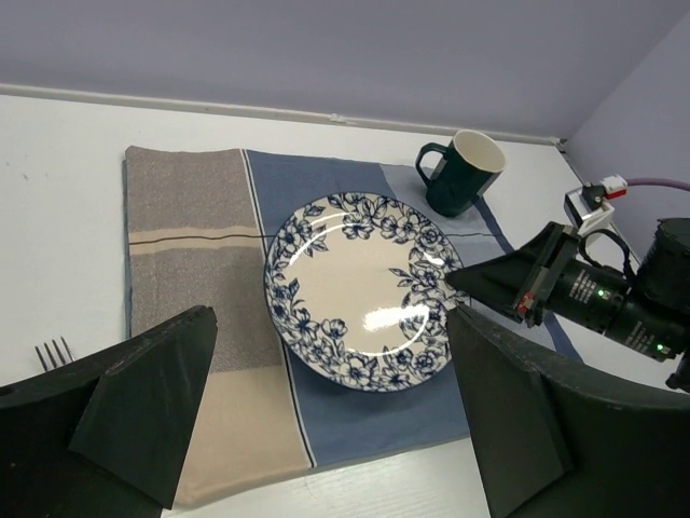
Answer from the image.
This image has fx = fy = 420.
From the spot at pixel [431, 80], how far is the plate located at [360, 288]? 44.9cm
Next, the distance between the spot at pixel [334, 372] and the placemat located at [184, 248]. 22.0cm
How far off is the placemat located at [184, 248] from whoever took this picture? 46.3cm
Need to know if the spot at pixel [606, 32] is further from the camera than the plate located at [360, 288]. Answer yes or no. yes
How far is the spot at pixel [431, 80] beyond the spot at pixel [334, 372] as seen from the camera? 33.0cm
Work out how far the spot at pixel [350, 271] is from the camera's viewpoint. 44.4cm
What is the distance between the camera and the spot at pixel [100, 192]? 47.9cm
